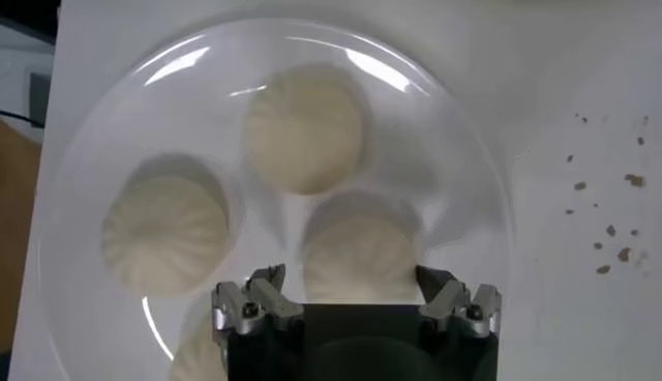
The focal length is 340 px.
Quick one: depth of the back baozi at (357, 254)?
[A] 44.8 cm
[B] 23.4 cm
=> [B] 23.4 cm
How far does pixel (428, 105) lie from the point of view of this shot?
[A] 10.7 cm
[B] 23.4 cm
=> [B] 23.4 cm
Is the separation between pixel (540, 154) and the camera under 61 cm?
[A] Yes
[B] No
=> [A] Yes
